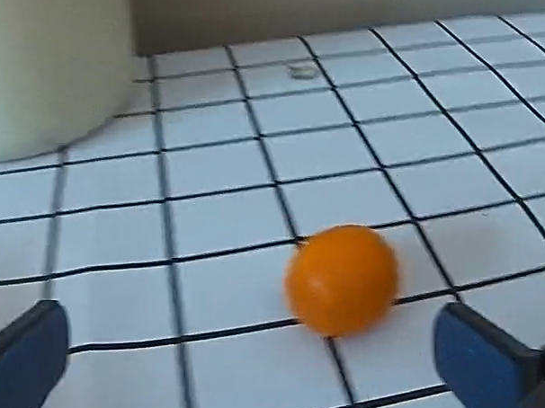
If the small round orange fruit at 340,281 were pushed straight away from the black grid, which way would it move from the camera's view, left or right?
Left.
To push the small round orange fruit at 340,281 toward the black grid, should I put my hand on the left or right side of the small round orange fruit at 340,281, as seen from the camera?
Left.
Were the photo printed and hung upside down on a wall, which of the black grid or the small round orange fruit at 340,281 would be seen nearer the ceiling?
The small round orange fruit.
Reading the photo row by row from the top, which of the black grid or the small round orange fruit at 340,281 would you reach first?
The black grid.
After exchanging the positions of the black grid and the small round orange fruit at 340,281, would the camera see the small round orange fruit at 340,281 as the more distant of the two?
Yes.
